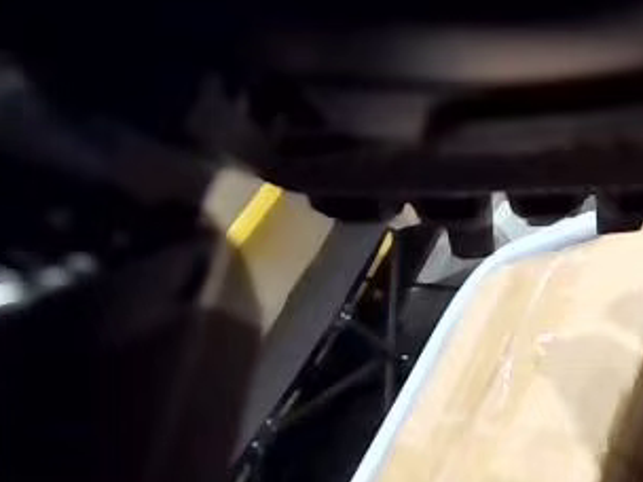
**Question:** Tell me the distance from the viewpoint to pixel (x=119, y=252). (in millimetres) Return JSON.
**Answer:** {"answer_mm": 58}

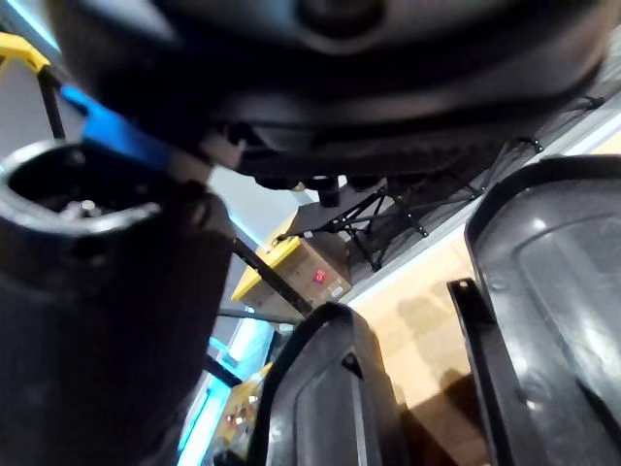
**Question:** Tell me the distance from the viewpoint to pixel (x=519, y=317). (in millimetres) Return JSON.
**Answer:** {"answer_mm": 170}

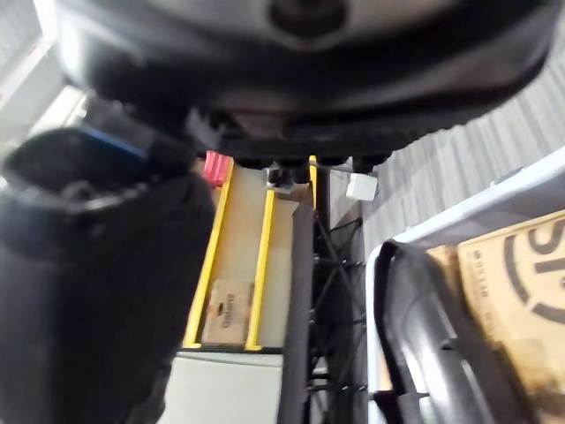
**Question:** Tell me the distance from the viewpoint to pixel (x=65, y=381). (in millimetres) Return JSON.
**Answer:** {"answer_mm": 48}

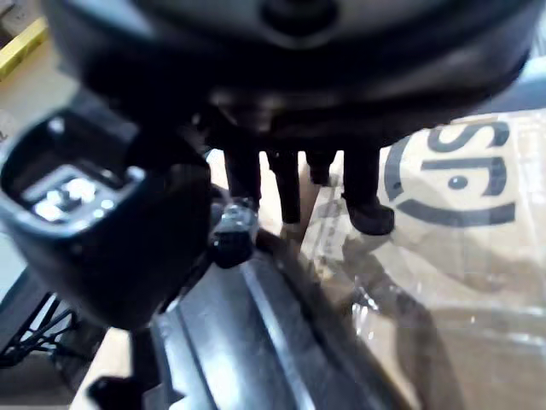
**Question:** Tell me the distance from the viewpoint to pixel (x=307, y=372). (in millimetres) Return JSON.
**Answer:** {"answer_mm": 105}

